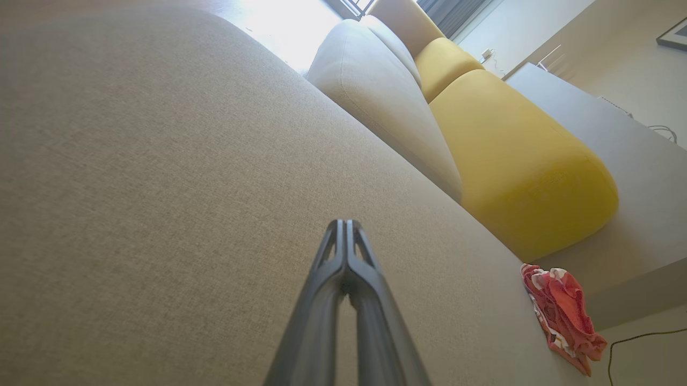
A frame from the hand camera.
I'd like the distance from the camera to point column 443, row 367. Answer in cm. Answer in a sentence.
In camera coordinates, point column 443, row 367 has a depth of 25.0 cm.

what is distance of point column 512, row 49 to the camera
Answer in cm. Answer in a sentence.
Relative to the camera, point column 512, row 49 sits at a depth of 188.6 cm.

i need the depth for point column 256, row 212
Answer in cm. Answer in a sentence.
The camera sees point column 256, row 212 at a depth of 20.5 cm.

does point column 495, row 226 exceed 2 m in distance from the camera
No

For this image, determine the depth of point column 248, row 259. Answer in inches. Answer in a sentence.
Point column 248, row 259 lies at roughly 7.2 in from the camera.

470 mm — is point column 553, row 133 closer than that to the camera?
No

